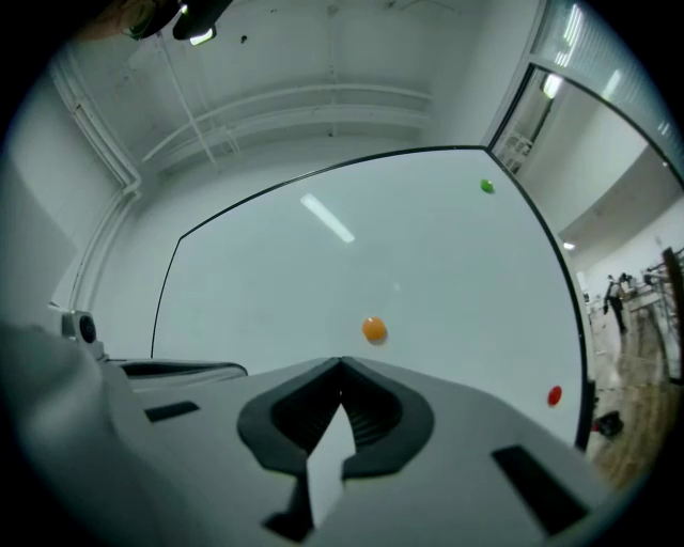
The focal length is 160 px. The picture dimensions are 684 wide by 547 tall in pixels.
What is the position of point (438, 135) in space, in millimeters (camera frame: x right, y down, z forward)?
(944, -1384, 1166)

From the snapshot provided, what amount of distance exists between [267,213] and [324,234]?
19.3 centimetres

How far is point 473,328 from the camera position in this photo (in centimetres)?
17.1

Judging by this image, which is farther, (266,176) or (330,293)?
(266,176)

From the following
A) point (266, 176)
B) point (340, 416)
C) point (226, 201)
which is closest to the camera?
point (340, 416)

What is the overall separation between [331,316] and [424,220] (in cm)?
21.7

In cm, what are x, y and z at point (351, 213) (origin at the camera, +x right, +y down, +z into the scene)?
(1.4, -11.6, 29.5)

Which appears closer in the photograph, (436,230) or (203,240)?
(436,230)

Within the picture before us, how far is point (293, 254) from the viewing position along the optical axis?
294 millimetres

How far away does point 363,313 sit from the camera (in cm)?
21.9

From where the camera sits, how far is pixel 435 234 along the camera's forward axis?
0.234 meters

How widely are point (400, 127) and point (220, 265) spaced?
2269mm

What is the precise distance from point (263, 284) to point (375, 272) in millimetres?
208

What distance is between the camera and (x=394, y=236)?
252 mm

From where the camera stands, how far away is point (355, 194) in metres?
0.311

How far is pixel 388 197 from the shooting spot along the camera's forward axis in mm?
287

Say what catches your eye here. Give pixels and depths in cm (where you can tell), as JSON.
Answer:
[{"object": "green magnet", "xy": [486, 187]}, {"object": "orange magnet", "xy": [373, 330], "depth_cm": 20.6}]

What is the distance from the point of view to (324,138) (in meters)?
1.536
